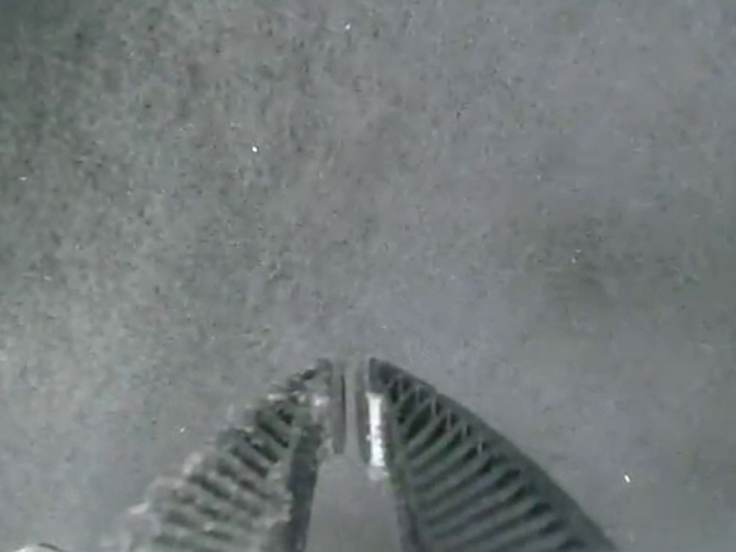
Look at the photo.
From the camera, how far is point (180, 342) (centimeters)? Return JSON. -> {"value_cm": 19.4}
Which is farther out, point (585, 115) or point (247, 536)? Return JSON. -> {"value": "point (585, 115)"}
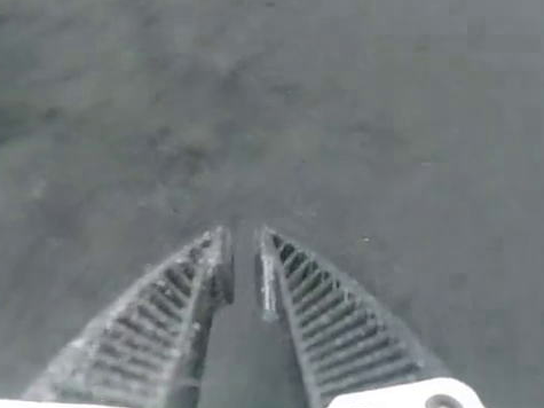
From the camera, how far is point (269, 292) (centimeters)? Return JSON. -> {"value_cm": 11.7}
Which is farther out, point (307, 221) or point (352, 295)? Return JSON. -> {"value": "point (307, 221)"}
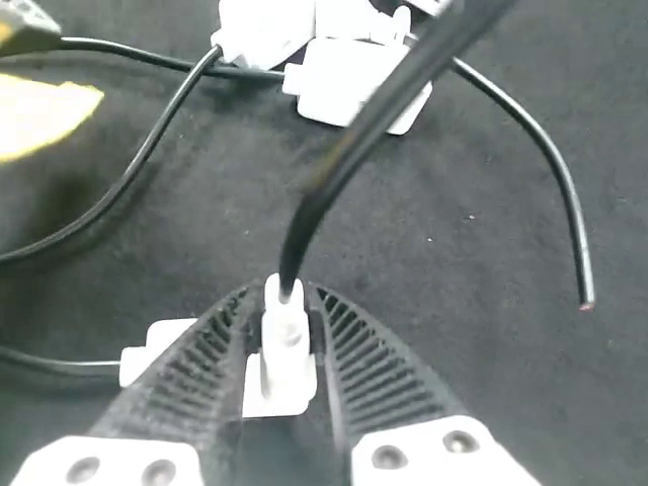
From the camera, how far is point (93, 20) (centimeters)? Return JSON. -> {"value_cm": 18.8}
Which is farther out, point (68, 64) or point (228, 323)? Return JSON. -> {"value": "point (68, 64)"}
